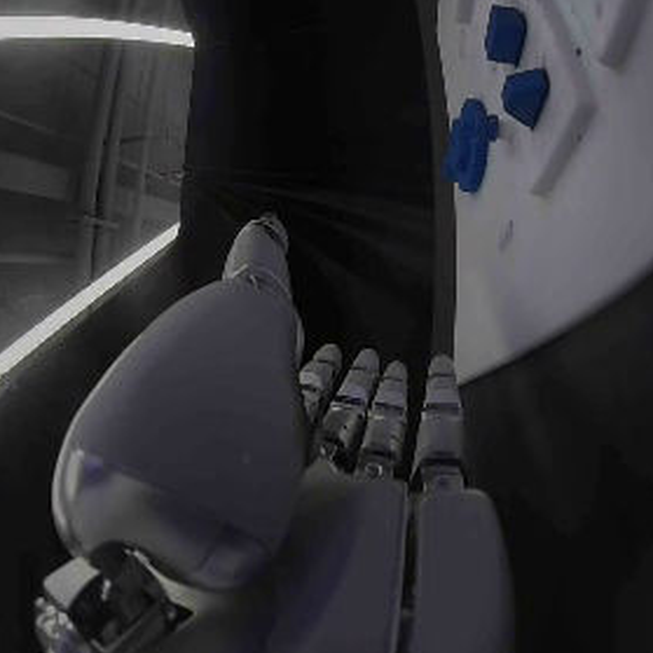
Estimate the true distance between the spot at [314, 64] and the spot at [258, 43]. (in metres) around 0.30 m
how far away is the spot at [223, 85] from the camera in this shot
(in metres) around 1.26 m
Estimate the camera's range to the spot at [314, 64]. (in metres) around 1.14 m
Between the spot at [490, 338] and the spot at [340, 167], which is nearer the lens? the spot at [490, 338]
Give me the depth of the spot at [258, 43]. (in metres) around 1.18 m
